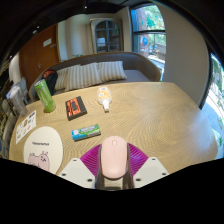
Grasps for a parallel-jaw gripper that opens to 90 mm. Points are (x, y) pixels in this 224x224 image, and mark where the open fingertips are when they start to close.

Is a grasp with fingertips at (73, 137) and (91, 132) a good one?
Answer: No

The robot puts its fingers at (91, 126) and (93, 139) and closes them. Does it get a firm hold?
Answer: Yes

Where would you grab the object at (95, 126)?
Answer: [[94, 123], [97, 140]]

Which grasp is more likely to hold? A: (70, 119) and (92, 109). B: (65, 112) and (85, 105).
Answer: B

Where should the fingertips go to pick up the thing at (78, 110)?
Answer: [[65, 111], [85, 104]]

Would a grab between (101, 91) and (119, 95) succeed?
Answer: No

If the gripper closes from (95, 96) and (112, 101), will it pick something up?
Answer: Yes

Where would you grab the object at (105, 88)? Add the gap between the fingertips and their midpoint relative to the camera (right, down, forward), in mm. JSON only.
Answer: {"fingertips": [[95, 100], [114, 97]], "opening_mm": 81, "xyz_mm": [-30, -52, 360]}

